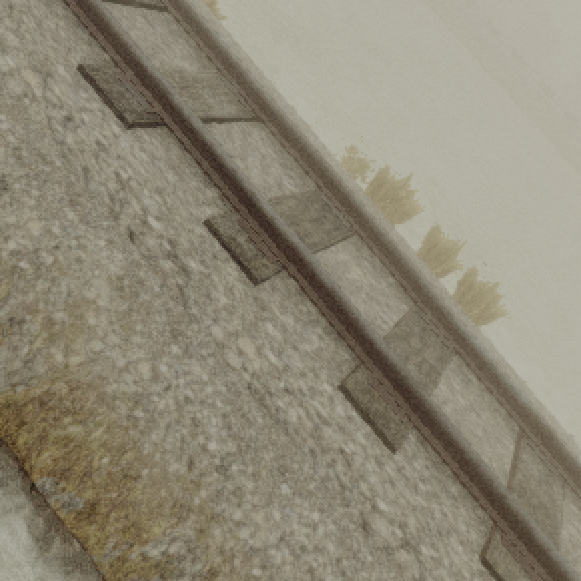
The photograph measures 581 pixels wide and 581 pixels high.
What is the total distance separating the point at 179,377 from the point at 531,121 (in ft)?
103

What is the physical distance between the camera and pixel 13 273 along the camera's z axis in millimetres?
3257

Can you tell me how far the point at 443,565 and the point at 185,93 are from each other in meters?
4.01

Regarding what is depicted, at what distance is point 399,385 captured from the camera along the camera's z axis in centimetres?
456

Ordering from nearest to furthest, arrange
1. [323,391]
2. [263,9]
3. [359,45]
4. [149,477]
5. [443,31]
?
[149,477] → [323,391] → [263,9] → [359,45] → [443,31]

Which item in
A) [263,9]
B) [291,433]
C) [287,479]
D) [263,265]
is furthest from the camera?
[263,9]

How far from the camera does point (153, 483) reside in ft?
10.1

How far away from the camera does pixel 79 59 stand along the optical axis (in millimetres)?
4587

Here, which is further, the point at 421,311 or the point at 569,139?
the point at 569,139

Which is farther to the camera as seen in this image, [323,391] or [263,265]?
[263,265]

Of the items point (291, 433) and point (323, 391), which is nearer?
point (291, 433)

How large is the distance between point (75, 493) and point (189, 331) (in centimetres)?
116

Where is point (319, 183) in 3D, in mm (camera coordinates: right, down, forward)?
(232, -956, 6064)

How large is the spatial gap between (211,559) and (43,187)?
2.30 m

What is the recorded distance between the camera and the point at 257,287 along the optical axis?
433 cm

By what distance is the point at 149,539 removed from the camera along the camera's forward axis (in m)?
3.04

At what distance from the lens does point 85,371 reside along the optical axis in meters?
3.18

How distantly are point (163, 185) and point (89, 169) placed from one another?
20.0 inches

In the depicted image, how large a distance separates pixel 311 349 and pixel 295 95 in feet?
28.3

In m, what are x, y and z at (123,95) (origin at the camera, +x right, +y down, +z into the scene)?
(-1.21, -1.37, 4.58)

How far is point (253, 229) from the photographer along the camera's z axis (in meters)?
4.64

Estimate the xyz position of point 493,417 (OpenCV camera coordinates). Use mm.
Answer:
(1728, 1128, 5699)

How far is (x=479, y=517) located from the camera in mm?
4461
